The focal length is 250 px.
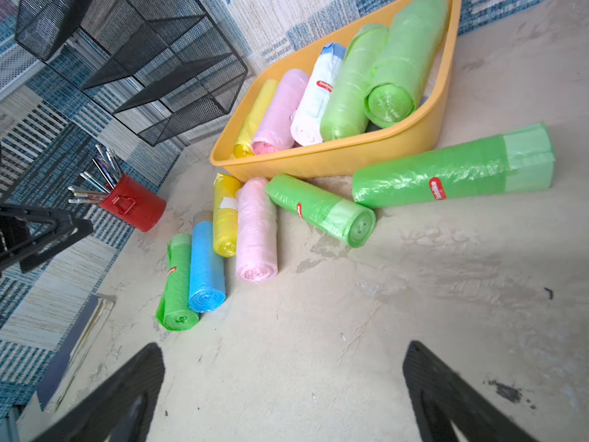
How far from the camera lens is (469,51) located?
331mm

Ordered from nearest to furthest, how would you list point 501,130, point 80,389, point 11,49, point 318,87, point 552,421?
1. point 552,421
2. point 501,130
3. point 318,87
4. point 80,389
5. point 11,49

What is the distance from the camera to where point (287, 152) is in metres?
0.303

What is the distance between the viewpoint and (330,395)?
0.701ft

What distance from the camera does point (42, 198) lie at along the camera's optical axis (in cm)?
55.9

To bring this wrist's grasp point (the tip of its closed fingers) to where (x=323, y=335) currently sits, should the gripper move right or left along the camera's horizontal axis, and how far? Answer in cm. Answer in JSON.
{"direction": "right", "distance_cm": 3.2}

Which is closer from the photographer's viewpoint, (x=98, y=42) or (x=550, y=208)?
(x=550, y=208)

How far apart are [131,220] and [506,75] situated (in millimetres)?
700

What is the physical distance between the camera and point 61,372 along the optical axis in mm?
444

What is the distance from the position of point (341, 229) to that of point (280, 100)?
20.1 centimetres

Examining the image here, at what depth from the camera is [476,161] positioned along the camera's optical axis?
8.32 inches

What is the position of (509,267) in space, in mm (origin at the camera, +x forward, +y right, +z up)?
(198, 163, -33)

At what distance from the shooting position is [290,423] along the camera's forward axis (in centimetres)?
21.8

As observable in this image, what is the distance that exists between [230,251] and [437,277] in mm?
261

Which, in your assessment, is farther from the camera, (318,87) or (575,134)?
(318,87)

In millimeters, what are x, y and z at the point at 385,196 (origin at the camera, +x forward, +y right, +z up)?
(253, 90, 23)

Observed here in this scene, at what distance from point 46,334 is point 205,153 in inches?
22.17

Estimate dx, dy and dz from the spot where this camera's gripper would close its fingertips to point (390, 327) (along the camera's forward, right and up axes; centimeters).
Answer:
(12.2, 8.6, -3.5)

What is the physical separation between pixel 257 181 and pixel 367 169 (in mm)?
165

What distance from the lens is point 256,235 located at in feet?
1.007

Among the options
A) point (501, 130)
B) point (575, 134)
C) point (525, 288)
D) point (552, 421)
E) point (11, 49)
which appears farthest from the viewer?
point (11, 49)

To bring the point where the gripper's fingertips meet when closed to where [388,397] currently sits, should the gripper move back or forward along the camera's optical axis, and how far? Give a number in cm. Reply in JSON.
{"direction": "forward", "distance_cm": 9.8}

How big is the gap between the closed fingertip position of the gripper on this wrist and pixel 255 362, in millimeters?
197

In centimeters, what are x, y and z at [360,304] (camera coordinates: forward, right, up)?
(24.1, 6.2, -7.4)

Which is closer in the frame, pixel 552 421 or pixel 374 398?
pixel 552 421

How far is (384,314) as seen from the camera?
22.6 centimetres

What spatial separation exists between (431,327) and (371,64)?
0.253 m
